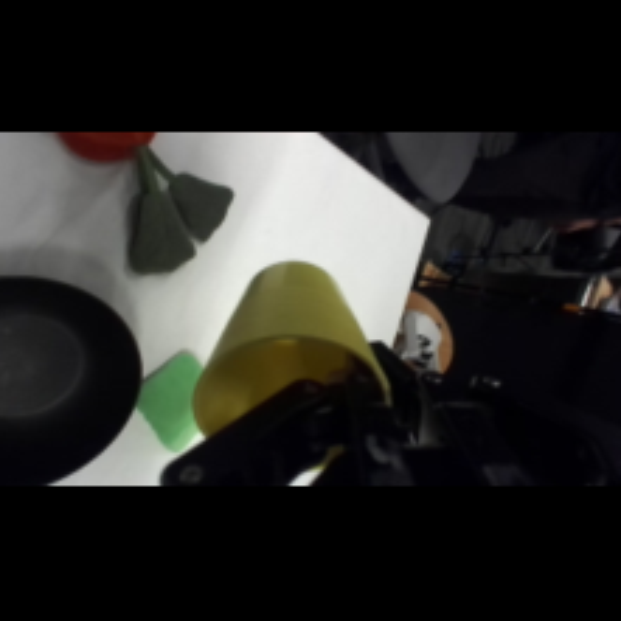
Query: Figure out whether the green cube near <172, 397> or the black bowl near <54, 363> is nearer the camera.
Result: The nearer to the camera, of the black bowl near <54, 363> and the green cube near <172, 397>, is the black bowl.
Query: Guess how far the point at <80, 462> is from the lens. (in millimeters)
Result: In this image, the depth of the point at <80, 462> is roughly 288 millimeters.
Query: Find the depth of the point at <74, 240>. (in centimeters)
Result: Looking through the camera, the point at <74, 240> is about 31.6 centimeters away.
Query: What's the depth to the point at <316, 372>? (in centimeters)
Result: In this image, the depth of the point at <316, 372> is roughly 19.0 centimeters.
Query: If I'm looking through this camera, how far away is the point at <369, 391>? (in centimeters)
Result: The point at <369, 391> appears at a camera distance of 11.4 centimeters.
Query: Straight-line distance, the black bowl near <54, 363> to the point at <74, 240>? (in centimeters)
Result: The 3D distance between the black bowl near <54, 363> and the point at <74, 240> comes to 11.6 centimeters.
